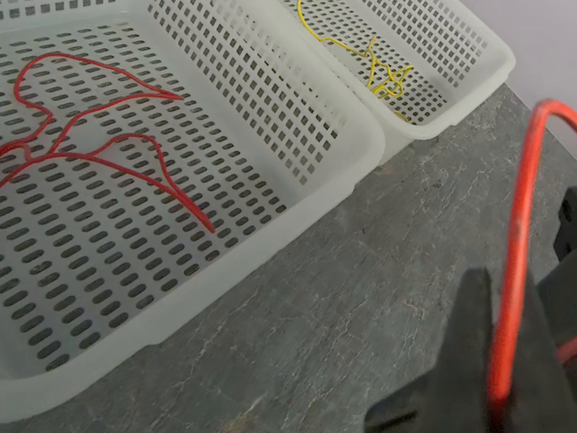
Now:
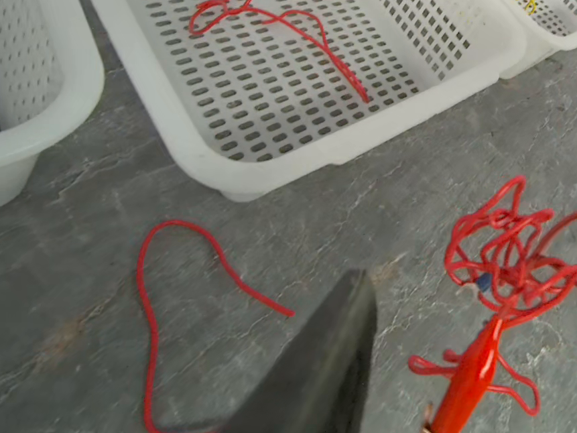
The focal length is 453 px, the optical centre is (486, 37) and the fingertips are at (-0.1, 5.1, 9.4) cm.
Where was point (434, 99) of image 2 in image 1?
[294, 224]
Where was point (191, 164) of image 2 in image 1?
out of view
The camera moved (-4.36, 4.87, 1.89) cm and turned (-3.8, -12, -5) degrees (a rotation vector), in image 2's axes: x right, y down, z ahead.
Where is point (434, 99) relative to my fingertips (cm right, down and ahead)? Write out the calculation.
Same point in image 1: (294, 224)
Lens distortion: small, but non-square pixels can throw off triangulation
Depth by eye ≈ 29.6 cm
Right of the camera ≈ -3.4 cm
Down from the camera ≈ 3.8 cm
Offset = (right, down, depth) - fingertips = (-3.4, 3.8, 29.6) - (-0.1, 5.1, 9.4) = (-3.3, -1.3, 20.2) cm
Is that point where the fingertips would close? no
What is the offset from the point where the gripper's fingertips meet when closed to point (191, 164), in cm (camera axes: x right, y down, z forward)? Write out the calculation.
Same point in image 1: out of view, so can't triangulate
Depth by eye ≈ 20.4 cm
Right of the camera ≈ -13.3 cm
Down from the camera ≈ 5.4 cm
Offset = (right, down, depth) - fingertips = (-13.3, 5.4, 20.4) - (-0.1, 5.1, 9.4) = (-13.2, 0.3, 11.0) cm
Is that point where the fingertips would close? no
